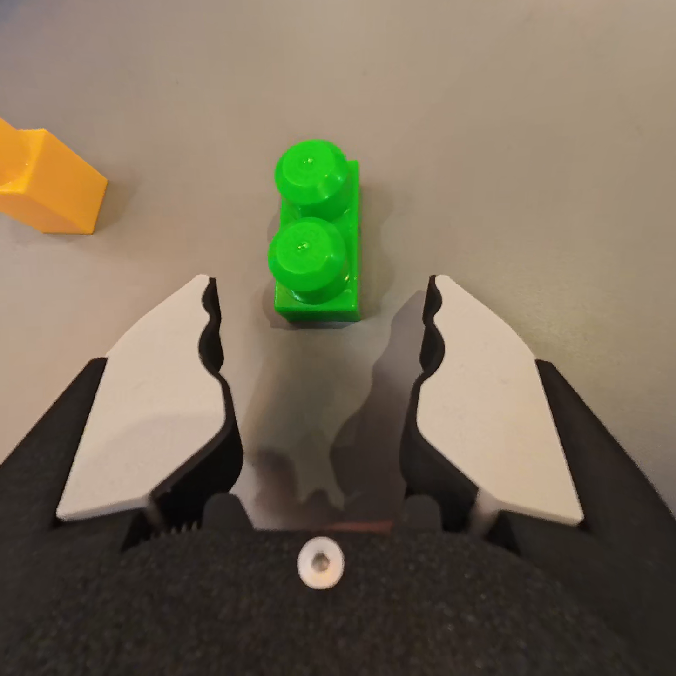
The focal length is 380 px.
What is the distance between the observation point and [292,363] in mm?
154

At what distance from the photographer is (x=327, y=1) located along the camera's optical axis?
0.613ft

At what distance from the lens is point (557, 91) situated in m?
0.159

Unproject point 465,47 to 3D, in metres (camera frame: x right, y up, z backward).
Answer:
(0.061, 0.140, -0.170)

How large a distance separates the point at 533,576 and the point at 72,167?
0.216 meters

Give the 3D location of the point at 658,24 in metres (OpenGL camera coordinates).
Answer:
(0.140, 0.139, -0.157)

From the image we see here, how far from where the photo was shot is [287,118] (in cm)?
17.7

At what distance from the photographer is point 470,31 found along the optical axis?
6.72 inches

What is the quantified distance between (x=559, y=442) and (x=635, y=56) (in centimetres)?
18.7

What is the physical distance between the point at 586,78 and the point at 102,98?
0.248 m

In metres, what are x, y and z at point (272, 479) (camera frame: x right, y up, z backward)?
(-0.026, -0.052, -0.147)

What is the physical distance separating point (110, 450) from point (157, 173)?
0.536ft

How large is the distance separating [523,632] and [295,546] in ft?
0.093

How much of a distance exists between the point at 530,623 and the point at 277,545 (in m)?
0.032

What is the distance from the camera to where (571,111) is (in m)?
0.156

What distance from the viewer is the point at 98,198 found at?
181 mm

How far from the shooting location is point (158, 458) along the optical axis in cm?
6.8

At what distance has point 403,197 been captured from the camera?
16.0cm
